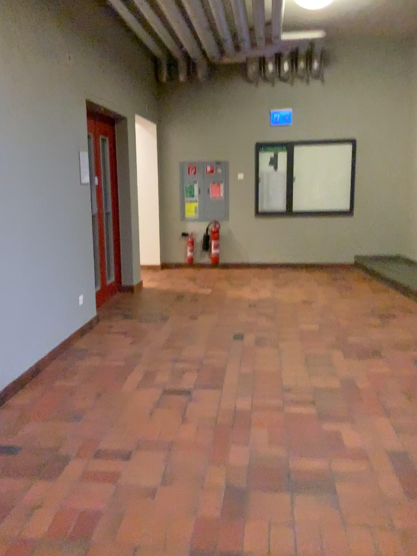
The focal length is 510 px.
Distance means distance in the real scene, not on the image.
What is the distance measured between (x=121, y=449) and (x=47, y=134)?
2.44 meters

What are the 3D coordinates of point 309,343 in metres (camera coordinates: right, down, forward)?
(0.91, 0.59, 4.67)

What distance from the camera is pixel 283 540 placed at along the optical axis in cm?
211

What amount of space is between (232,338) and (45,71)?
2.78 metres

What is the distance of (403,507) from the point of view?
2328mm

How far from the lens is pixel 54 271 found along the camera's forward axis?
4.16 meters

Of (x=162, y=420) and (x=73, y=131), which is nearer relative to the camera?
(x=162, y=420)

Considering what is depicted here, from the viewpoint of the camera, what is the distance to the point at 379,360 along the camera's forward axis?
4237 millimetres

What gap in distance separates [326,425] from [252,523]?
104 cm

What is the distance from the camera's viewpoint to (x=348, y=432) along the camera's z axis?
3.00 m

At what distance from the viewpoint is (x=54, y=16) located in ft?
13.1

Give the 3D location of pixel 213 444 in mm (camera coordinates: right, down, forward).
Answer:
(27, 921, 2873)

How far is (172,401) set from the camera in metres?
3.44

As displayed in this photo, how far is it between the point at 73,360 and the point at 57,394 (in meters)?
0.67

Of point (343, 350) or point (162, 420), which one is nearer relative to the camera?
point (162, 420)

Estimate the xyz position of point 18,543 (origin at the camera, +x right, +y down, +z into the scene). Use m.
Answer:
(-0.76, 1.07, 2.09)

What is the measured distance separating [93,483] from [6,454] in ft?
1.96

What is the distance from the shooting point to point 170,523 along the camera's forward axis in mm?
2202

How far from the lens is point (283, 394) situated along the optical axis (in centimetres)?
356

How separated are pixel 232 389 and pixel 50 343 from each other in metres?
1.55
